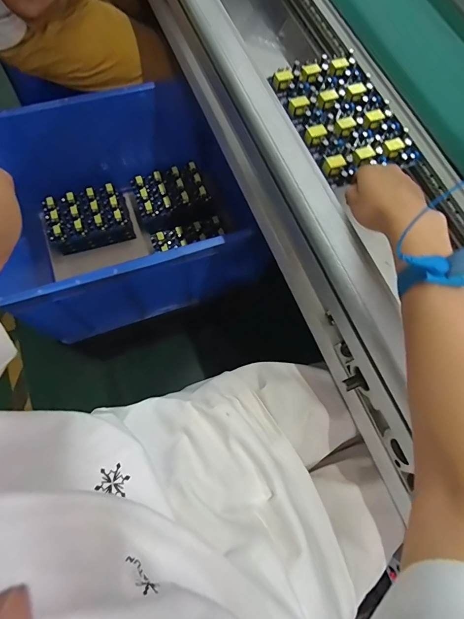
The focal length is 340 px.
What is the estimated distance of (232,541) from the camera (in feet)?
1.072

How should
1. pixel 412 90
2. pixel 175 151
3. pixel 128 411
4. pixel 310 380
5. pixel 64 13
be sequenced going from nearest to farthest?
pixel 128 411 → pixel 310 380 → pixel 64 13 → pixel 175 151 → pixel 412 90

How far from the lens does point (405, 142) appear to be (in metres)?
0.417

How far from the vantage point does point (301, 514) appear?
15.30 inches

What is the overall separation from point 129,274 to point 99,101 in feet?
1.351

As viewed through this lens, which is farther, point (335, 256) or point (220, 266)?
point (220, 266)

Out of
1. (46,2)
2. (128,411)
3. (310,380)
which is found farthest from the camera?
(46,2)

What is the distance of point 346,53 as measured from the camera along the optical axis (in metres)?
0.471

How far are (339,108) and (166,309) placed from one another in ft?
1.836

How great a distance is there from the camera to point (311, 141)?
0.415 m

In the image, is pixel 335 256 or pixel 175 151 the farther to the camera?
pixel 175 151

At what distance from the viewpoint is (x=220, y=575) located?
29.5 cm

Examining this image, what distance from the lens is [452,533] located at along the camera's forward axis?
18.7 cm

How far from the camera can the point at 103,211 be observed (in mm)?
855

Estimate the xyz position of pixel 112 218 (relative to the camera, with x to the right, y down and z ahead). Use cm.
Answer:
(-30.3, -23.1, 85.2)

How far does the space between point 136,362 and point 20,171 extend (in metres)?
0.618

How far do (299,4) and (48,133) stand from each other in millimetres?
546

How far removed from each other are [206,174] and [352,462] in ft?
2.741

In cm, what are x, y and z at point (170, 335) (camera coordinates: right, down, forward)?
(-20.3, 8.7, 111.6)

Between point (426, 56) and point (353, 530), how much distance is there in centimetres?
122.8

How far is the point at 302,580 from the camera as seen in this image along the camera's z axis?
343 mm

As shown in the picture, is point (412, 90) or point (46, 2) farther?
point (412, 90)

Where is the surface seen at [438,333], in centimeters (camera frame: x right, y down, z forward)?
(15.3, 1.8, 24.9)
